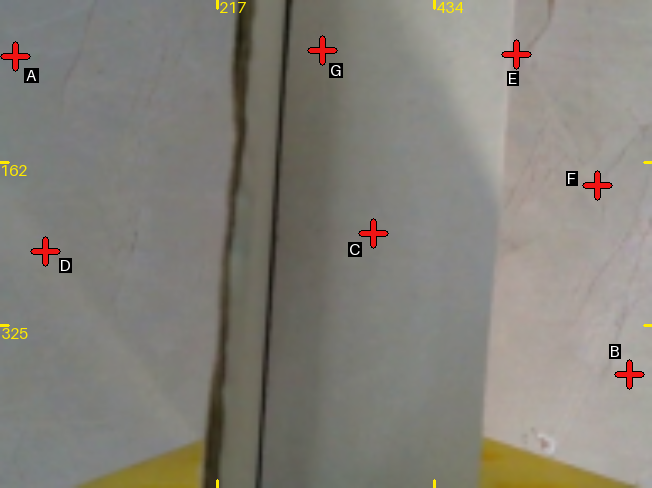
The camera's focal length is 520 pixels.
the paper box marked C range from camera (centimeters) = 6
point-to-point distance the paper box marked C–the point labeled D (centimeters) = 17
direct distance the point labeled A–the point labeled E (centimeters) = 18
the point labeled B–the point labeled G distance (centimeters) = 18
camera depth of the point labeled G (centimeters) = 6
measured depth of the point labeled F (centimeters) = 18
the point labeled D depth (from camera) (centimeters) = 19
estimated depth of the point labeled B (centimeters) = 18
